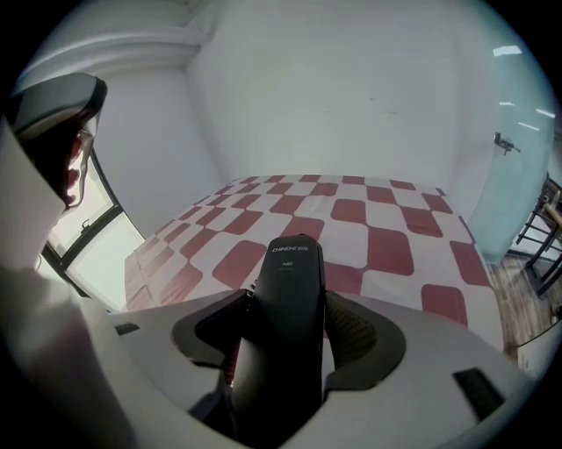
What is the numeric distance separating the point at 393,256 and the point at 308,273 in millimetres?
135

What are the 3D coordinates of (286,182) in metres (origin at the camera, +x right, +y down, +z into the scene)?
(0.016, -0.140, 0.432)

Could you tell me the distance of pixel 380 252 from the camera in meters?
0.157

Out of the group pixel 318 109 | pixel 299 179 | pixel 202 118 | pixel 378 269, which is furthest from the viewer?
pixel 202 118

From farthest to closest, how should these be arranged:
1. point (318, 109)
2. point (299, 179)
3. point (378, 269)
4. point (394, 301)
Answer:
point (318, 109) → point (299, 179) → point (378, 269) → point (394, 301)

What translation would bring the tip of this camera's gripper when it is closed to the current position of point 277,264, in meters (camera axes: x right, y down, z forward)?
(0.003, -0.018, 0.007)

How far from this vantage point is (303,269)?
0.352 ft

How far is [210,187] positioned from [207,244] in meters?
1.392

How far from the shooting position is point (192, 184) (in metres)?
1.190

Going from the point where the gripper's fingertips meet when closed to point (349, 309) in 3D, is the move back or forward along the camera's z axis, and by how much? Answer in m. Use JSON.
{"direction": "back", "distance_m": 0.040}

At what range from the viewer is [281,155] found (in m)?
0.998

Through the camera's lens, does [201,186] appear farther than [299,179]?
Yes

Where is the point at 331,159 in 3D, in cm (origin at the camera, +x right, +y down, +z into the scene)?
(34.9, -46.4, 85.1)

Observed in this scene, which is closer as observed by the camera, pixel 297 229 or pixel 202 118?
pixel 297 229

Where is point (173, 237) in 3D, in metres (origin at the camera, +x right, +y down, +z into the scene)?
(-0.302, 0.035, 0.308)

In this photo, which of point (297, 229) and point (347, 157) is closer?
point (297, 229)

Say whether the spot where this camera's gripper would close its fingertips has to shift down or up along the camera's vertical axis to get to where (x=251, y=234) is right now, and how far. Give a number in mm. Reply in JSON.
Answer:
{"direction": "up", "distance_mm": 34}

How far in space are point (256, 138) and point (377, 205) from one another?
1089 millimetres

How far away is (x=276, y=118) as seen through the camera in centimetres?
82.0

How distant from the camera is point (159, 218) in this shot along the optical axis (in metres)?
0.949

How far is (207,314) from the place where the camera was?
0.197 ft

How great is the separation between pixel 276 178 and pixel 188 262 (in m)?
0.403

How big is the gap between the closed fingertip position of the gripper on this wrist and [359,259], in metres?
0.121

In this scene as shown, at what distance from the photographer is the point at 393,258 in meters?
0.144

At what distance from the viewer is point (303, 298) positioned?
94 mm

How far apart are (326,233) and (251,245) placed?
0.126 meters

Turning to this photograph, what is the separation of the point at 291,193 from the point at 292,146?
751mm
